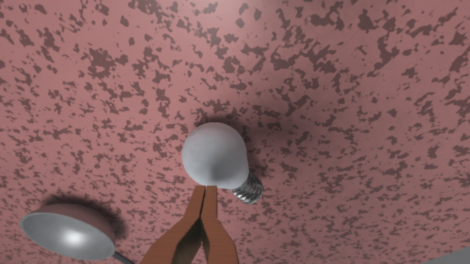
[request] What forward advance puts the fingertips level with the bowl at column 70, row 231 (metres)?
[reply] 0.130 m.
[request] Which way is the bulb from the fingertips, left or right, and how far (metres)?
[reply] Right 0.008 m.
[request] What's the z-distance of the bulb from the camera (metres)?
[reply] 0.165 m.
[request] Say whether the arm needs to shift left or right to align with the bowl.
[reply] Left.
